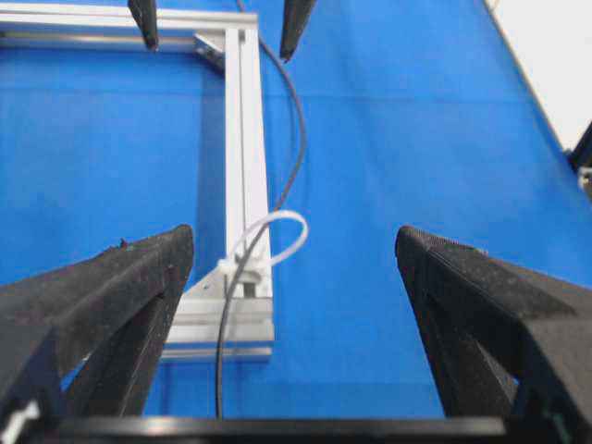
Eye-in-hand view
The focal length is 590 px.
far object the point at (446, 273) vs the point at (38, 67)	point at (38, 67)
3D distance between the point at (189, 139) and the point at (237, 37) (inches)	4.6
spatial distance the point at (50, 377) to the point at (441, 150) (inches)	18.8
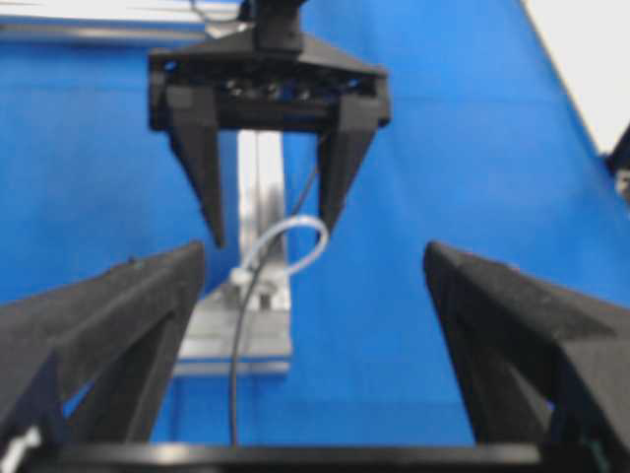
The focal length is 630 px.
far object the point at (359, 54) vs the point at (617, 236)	point at (359, 54)
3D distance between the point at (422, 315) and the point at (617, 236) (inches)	7.1
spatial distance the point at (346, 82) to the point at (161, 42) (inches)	10.0
